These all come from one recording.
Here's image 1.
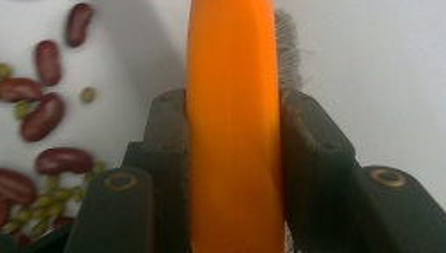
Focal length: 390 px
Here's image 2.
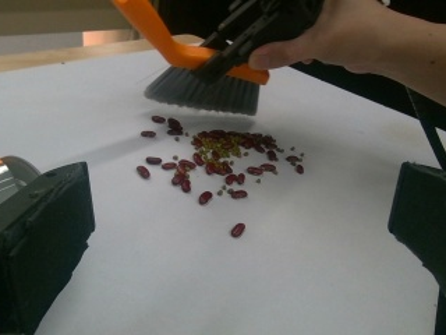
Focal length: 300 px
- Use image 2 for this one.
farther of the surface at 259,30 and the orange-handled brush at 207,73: orange-handled brush at 207,73
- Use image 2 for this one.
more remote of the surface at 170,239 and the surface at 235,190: surface at 235,190
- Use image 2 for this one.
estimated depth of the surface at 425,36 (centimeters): 27.1
